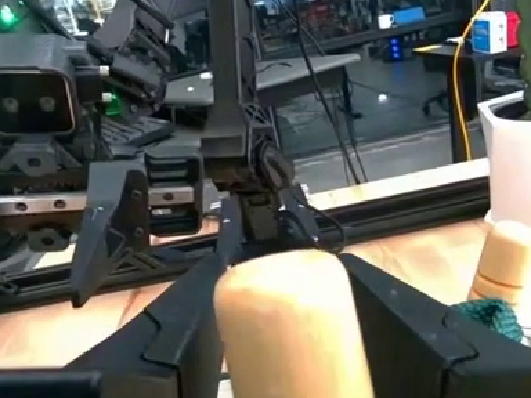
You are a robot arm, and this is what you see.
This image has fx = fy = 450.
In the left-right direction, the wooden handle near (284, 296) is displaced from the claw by 0.4 centimeters to the left.
